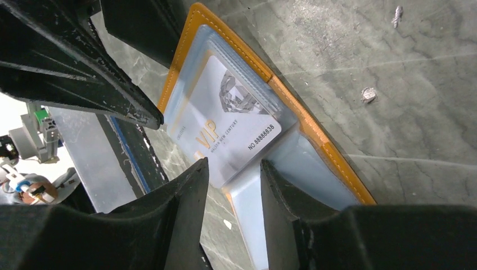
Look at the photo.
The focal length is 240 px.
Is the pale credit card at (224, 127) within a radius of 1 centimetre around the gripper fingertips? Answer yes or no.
no
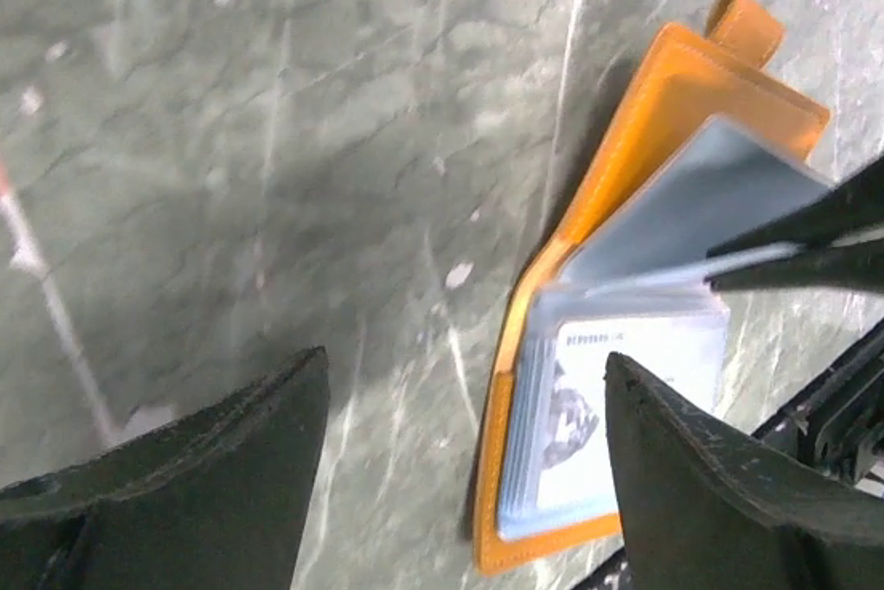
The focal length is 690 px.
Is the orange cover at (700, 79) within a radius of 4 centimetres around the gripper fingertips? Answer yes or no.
no
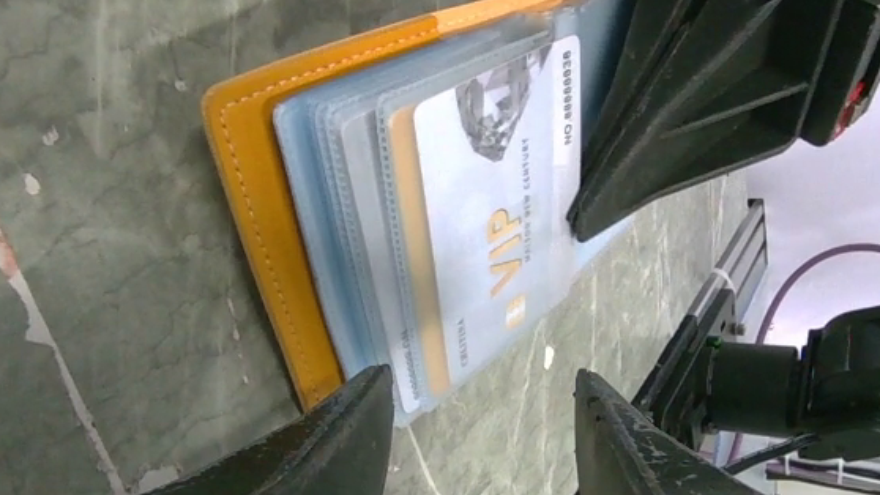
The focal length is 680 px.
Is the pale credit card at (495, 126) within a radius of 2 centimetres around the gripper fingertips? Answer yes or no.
no
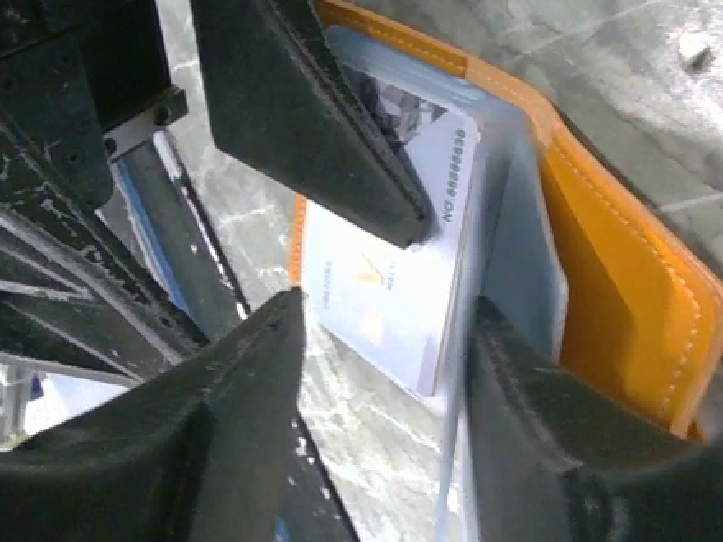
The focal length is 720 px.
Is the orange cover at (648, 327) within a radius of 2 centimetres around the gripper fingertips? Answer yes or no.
no
